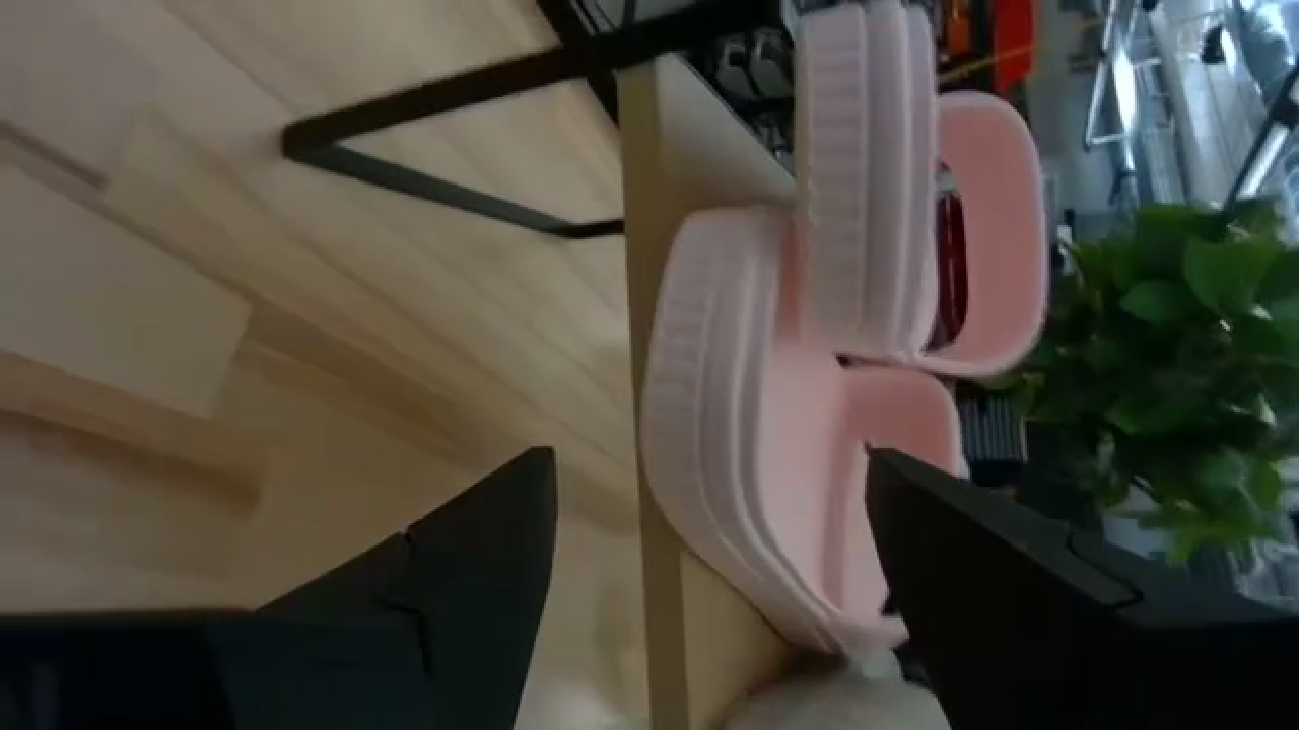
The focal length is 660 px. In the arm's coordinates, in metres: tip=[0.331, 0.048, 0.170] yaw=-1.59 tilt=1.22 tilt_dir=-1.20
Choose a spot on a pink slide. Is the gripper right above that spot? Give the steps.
Pink slide: pixel (800, 284)
Going straight down, the gripper lands at: (79, 449)
Error right in the picture ≈ 0.046 m
Error up in the picture ≈ 0.040 m
Picture right, in the arm's axes = (cos(yaw), sin(yaw)) = (cos(-1.59), sin(-1.59)) = (-0.019, -1.000)
Picture up, in the arm's axes = (-sin(yaw), cos(yaw)) = (1.000, -0.019)
Move = error right · picture right + error up · picture up = 0.046 · (-0.019, -1.000) + 0.040 · (1.000, -0.019) = (0.039, -0.047) m
Goal = tip + move = (0.331, 0.048) + (0.039, -0.047) = (0.370, 0.001) m
Distance to move = √(0.039² + (-0.047)²) = 0.061 m
Lined up (within 0.02 m)? 0.061 ≥ 0.02, so no
